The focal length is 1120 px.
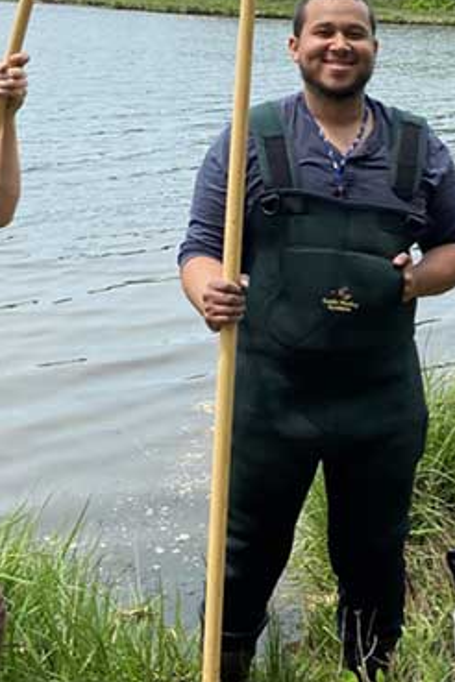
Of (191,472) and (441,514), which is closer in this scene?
(441,514)

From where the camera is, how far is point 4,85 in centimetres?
329

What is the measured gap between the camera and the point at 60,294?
11563 mm

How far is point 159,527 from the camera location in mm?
6604

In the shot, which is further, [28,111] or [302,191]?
[28,111]

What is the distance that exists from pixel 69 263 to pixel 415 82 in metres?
21.1

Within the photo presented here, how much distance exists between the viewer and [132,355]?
32.0ft

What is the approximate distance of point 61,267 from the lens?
496 inches

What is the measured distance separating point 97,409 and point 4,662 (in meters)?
4.77

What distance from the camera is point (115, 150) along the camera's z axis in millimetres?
20111

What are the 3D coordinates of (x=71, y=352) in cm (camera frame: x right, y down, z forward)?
(-135, 8, 981)

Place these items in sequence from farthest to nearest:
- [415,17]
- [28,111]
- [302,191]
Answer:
[415,17] → [28,111] → [302,191]

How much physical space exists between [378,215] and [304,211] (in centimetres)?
23

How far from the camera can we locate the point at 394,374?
351 centimetres

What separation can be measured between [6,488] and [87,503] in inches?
30.4

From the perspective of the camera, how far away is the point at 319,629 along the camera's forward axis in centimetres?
475

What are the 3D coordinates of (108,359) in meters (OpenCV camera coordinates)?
(-1.02, 0.14, 9.64)

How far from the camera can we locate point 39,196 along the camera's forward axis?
53.0ft

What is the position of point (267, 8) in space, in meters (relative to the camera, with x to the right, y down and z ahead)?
(2.42, -20.40, 66.78)

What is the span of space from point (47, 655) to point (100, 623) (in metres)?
0.26

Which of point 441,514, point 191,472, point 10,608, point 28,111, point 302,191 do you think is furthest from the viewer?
point 28,111

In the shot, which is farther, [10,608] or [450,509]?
[450,509]

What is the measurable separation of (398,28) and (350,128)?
193 ft
